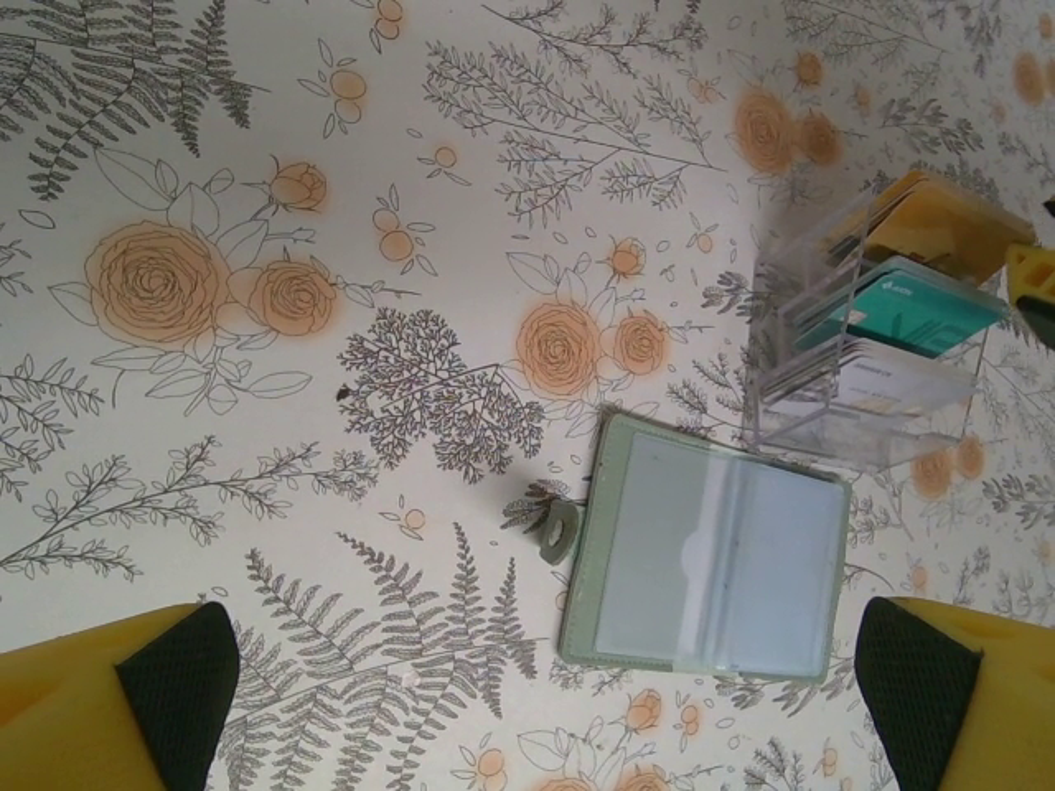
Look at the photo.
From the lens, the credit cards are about 11.3 in away.
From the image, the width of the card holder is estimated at 4.0 in.
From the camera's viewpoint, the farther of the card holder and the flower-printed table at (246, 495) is the card holder.
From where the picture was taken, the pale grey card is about 11.7 in away.
